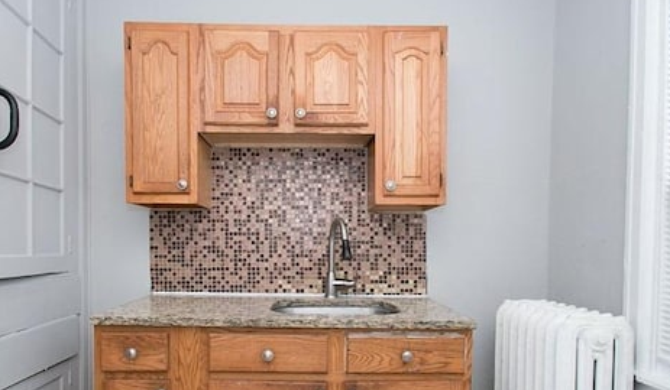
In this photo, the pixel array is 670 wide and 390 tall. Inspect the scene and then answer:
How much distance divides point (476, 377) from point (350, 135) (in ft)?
4.55

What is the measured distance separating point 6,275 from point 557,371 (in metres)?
1.89

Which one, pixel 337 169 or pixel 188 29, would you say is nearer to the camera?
pixel 188 29

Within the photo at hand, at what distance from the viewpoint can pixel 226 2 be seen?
220cm

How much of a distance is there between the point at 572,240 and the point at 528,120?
2.08 ft

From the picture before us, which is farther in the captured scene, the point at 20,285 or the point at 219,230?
the point at 219,230

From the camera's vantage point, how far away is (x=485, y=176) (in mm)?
2299

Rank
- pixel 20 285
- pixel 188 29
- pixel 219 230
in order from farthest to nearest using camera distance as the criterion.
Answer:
pixel 219 230, pixel 188 29, pixel 20 285

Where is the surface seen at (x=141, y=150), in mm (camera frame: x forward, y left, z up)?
(1775, 808, 182)

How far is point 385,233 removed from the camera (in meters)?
2.22

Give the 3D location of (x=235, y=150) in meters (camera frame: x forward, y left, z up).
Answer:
(2.15, 0.50, 0.22)

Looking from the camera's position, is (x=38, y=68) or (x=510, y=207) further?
(x=510, y=207)

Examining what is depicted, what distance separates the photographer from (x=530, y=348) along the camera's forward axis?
5.47ft

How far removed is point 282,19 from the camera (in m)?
2.23

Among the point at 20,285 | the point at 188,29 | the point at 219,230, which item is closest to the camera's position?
the point at 20,285

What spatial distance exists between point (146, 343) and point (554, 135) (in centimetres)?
208

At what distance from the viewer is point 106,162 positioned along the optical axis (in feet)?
6.96

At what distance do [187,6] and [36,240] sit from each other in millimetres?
1319

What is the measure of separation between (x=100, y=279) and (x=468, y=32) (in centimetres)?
222

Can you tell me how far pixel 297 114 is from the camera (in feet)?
6.00

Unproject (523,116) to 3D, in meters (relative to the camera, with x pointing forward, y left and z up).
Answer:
(2.32, -0.93, 0.39)

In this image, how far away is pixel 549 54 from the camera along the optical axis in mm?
2338

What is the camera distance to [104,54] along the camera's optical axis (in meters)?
2.14
